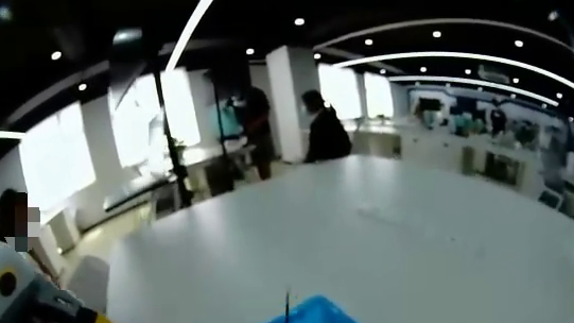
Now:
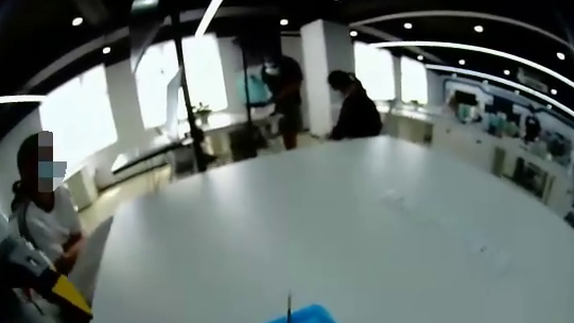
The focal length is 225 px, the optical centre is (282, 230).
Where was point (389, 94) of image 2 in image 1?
[356, 112]
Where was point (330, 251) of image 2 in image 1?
[321, 260]
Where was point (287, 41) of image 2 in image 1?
[255, 70]
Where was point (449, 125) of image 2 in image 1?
[416, 134]
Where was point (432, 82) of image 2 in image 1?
[396, 94]
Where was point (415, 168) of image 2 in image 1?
[387, 180]
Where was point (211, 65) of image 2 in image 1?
[182, 100]
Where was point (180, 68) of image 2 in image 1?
[161, 103]
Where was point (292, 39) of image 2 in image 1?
[259, 68]
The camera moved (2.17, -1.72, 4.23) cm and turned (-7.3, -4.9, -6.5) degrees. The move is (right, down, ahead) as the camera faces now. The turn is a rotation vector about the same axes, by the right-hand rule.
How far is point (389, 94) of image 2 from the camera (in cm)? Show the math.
In image 1: (356, 112)
Lens distortion: too large to triangulate
Estimated depth ≈ 407.2 cm
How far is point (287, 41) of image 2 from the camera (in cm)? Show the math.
In image 1: (255, 70)
Lens distortion: too large to triangulate
Estimated depth ≈ 322.4 cm
